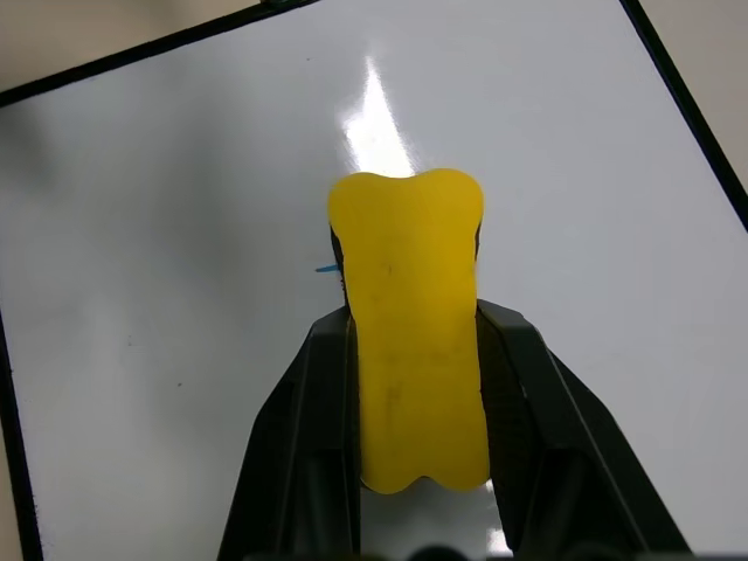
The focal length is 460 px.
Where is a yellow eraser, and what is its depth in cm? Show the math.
Pixel: (409, 268)
Opposite edges: (405, 178), (415, 480)
Size in the image = sqrt((415 - 405)^2 + (480 - 178)^2) = 302 px
Actual size ≈ 6.1 cm
Depth = focal length * actual size / size in the image = 460 * 6.1 / 302 = 9.3 cm
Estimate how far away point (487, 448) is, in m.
0.084
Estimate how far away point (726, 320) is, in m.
0.122
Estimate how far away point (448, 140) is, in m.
0.132
